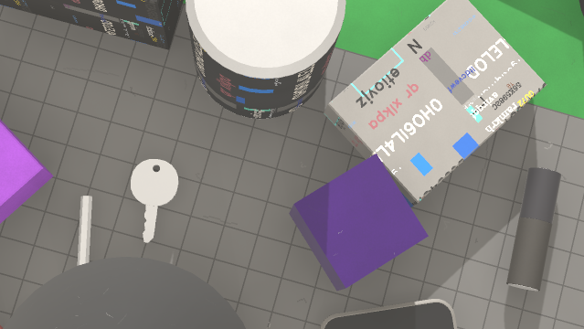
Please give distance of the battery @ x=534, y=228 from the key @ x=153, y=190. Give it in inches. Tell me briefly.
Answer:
They're about 8.1 inches apart.
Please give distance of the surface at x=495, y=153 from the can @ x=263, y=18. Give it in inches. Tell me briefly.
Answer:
They're about 7.0 inches apart.
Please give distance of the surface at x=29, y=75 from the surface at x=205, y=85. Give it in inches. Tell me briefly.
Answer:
They're about 3.9 inches apart.
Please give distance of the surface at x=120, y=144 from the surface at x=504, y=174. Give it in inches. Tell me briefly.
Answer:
They're about 8.4 inches apart.
